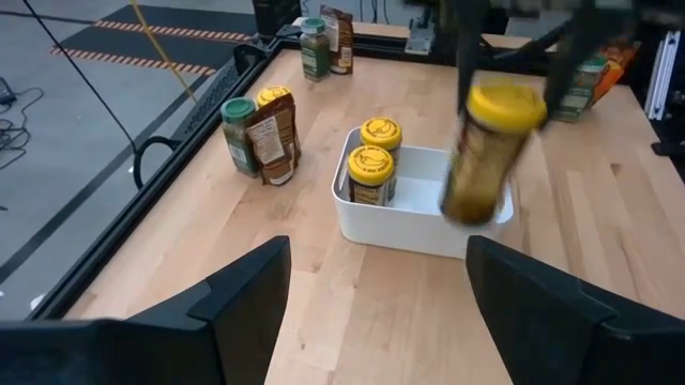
Input: Should the jaws be shifted right to match up with the green-lidded jar seen at 238,133?
Output: no
Input: Relative to my fingertips, how far to the side is the orange-brown packet seen at 273,133?
Output: left 10.5 cm
Input: What depth would a depth sensor at the camera report for the white tray seen at 424,219?
Output: 36.3 cm
Input: gripper has to go left to reach the white tray seen at 424,219?
Output: no
Input: In gripper-forward terms, how far away is the orange-brown packet seen at 273,133 from the tips?
Output: 35.4 cm
